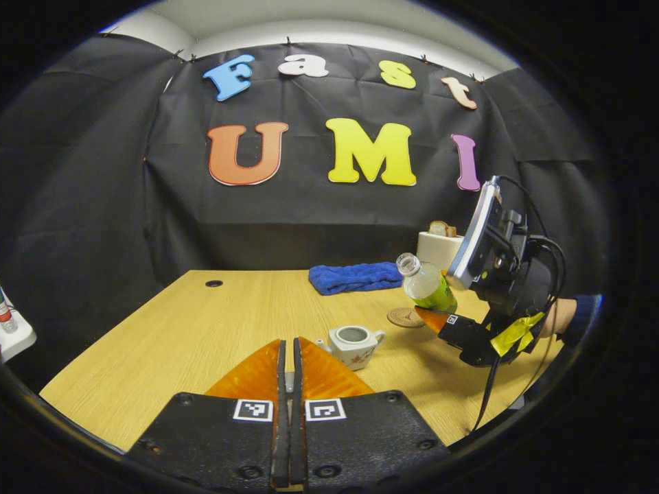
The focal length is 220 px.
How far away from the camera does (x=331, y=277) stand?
0.557m

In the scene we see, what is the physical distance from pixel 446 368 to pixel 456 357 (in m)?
0.037

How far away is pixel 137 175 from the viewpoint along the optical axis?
1.693 ft

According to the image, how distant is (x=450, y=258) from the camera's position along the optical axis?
1.885 ft

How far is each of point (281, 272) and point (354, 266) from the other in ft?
0.788

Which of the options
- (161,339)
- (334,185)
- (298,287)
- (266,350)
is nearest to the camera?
(266,350)

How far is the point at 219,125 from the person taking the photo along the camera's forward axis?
24.58 inches

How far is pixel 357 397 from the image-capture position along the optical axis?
6.8 centimetres

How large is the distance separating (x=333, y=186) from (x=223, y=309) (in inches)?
21.22

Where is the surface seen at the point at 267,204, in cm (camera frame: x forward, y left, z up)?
(67.4, 19.7, 15.6)

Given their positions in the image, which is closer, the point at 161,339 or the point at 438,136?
the point at 161,339

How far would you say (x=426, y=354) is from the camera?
28.7 centimetres

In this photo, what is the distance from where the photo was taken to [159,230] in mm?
611

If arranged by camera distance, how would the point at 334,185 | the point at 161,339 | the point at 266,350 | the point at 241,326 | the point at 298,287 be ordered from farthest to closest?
the point at 334,185
the point at 298,287
the point at 241,326
the point at 161,339
the point at 266,350

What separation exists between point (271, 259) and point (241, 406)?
668mm

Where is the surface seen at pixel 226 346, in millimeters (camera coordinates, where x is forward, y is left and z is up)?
(274, 148, -173)

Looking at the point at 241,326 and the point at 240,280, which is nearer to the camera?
the point at 241,326

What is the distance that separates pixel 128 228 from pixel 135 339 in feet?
1.711

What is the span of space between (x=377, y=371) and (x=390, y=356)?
4.5cm

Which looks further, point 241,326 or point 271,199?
point 271,199

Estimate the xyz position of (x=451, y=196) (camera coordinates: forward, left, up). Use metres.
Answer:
(0.763, -0.497, 0.224)

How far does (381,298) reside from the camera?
516 millimetres

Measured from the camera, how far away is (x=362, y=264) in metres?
0.652
